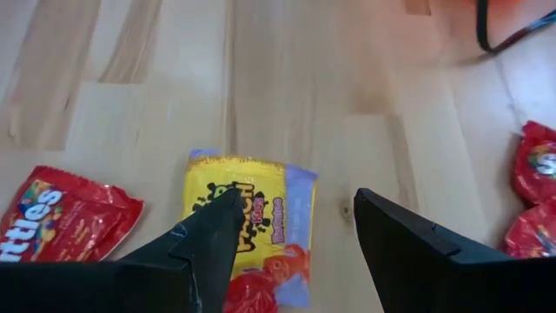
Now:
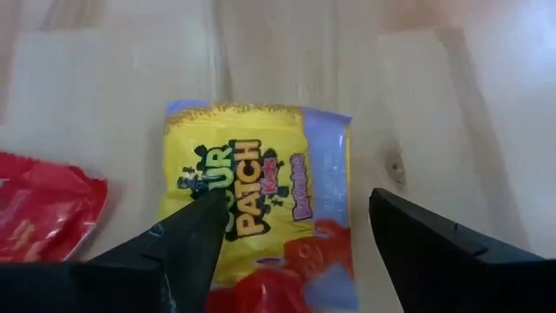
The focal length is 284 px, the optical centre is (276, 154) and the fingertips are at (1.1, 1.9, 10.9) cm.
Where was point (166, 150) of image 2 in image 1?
[186, 183]
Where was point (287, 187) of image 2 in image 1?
[269, 219]
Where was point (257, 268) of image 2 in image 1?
[243, 274]
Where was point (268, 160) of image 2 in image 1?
[258, 199]
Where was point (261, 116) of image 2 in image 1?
[255, 166]
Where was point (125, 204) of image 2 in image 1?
[150, 220]
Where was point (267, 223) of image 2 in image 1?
[253, 243]
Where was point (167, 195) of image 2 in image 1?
[183, 215]
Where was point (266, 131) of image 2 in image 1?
[258, 178]
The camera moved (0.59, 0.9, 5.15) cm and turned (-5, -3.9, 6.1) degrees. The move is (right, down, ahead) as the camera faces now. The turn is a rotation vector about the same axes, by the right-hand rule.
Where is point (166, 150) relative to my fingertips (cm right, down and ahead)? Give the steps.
Match in image 1: (186, 183)
Lens distortion: small
Corrected for the turn = (186, 183) rotated by (5, 3.9, -6.1) degrees = (210, 166)
Disparity in x = 210 - 166 = 44 px
Pixels from centre = 210 - 276 = -66 px
Depth = (focal length * move right - pixels from centre * move ahead) / disparity = (284 * 0.59 - (-66) * 5.15) / 44 = (167.56 - (-339.9)) / 44 = 507.46 / 44 = 11.5 cm
Right of the camera = (x - centre x) * depth / focal length = (166 - 276) * 11.5 / 284 = -4.5 cm
Down from the camera = (y - centre y) * depth / focal length = (150 - 154) * 11.5 / 284 = -0.2 cm
Offset = (right, down, depth) - fingertips = (-4.5, -0.2, 11.5) - (1.1, 1.9, 10.9) = (-5.6, -2.1, 0.6) cm
If I closed now, would that point be between the fingertips? no
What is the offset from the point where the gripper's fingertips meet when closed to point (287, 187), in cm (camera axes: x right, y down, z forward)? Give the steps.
Match in image 1: (269, 219)
Lens distortion: small
Corrected for the turn = (269, 219) rotated by (5, 3.9, -6.1) degrees = (294, 193)
Disparity in x = 294 - 287 = 7 px, too small to triangulate
Depth ≈ 10.9 cm
Right of the camera = (x - centre x) * depth / focal length = (287 - 276) * 10.9 / 284 = 0.4 cm
Down from the camera = (y - centre y) * depth / focal length = (187 - 154) * 10.9 / 284 = 1.3 cm
Offset = (right, down, depth) - fingertips = (0.4, 1.3, 10.9) - (1.1, 1.9, 10.9) = (-0.7, -0.6, 0.0) cm
If I closed now, would that point be between the fingertips? yes
